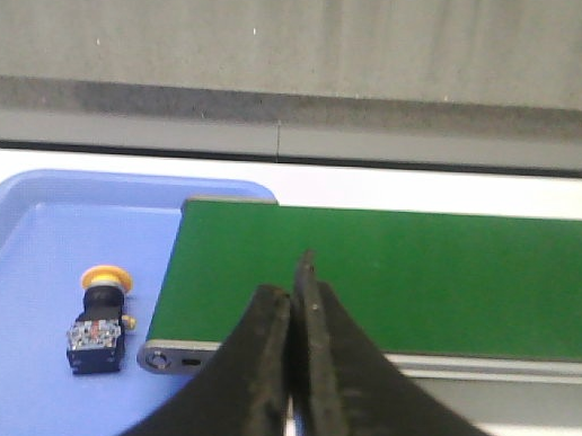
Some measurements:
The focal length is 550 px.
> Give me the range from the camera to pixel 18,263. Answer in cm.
47.6 cm.
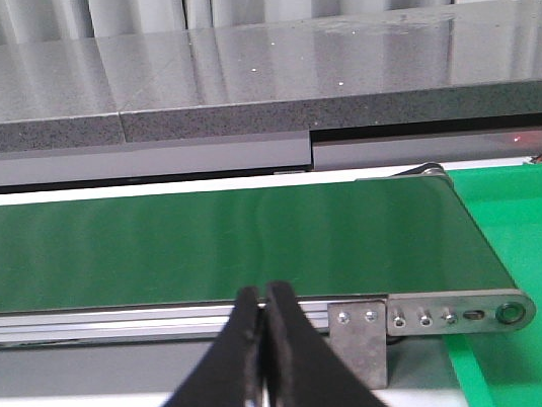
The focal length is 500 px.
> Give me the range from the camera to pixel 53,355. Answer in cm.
37.9 cm.
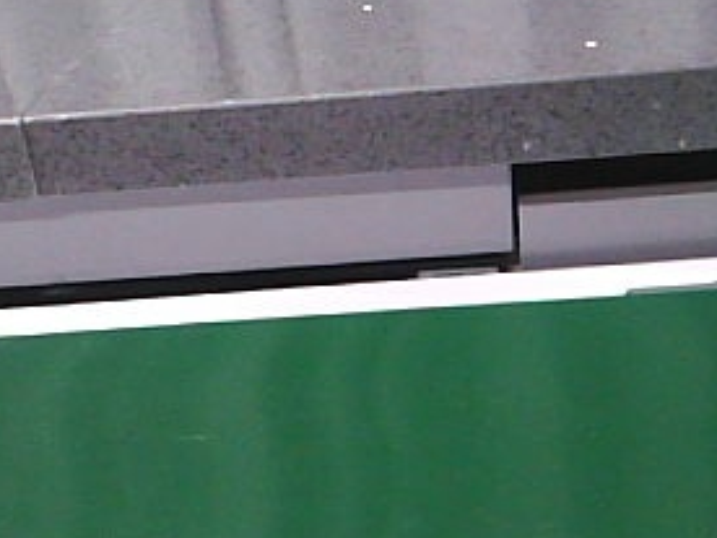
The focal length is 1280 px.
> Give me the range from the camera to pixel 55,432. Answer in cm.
38.6 cm.
